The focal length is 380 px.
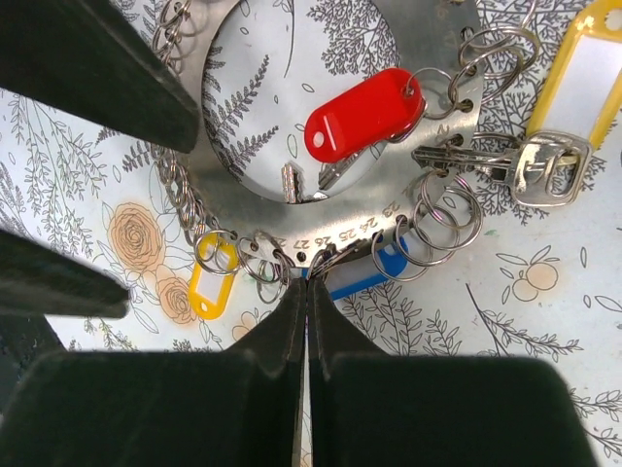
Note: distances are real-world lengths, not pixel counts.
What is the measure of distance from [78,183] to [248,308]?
125 millimetres

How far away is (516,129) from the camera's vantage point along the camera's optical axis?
0.127 metres

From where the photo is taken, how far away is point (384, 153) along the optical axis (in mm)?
142

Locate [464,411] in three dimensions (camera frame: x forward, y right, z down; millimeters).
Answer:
(30, 12, 14)

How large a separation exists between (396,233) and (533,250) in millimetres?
48

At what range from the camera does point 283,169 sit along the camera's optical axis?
163 mm

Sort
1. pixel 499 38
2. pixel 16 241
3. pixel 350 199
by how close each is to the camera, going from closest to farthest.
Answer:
pixel 16 241 < pixel 499 38 < pixel 350 199

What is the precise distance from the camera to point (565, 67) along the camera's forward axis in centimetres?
11.7

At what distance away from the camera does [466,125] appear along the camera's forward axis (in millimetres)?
129

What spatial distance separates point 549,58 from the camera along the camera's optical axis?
0.119 metres

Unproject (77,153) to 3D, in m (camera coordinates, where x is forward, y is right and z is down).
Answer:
(0.212, -0.131, -0.047)

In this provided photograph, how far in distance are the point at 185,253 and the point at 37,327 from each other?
0.518ft

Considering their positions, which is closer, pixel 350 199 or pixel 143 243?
pixel 350 199

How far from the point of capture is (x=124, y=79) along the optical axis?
3.04 inches

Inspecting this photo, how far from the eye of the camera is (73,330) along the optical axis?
25.0 cm

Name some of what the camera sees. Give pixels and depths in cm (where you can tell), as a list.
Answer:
- blue key (374, 274): 15.5 cm
- keyring (398, 276)
- red key (364, 112): 13.5 cm
- big yellow key (583, 59): 11.6 cm
- small yellow key (212, 290): 19.4 cm

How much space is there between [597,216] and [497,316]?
48 mm

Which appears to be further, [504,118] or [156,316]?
[156,316]
